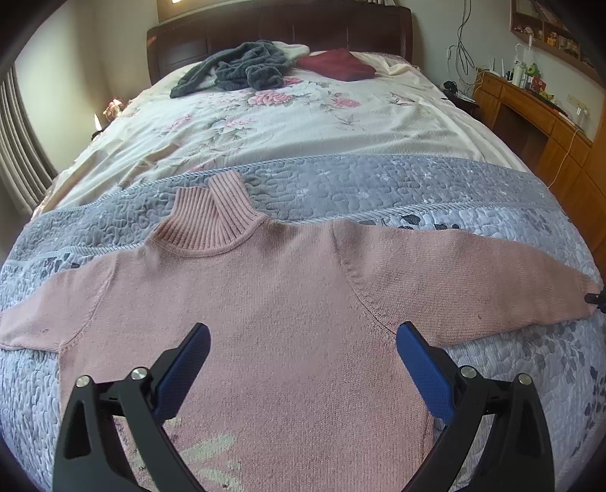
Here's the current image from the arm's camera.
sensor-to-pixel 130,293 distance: 0.250 m
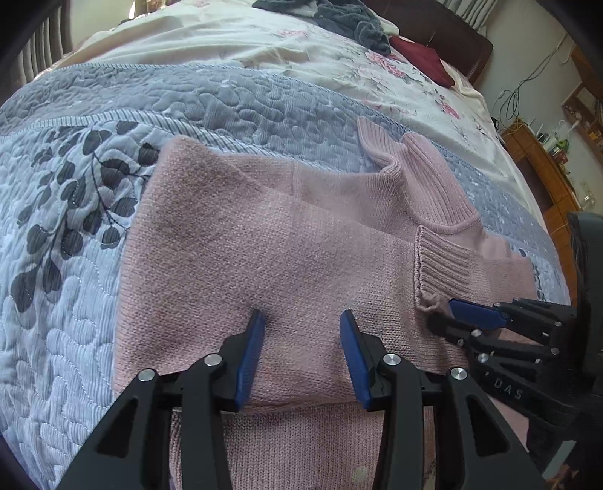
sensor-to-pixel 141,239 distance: 0.093 m
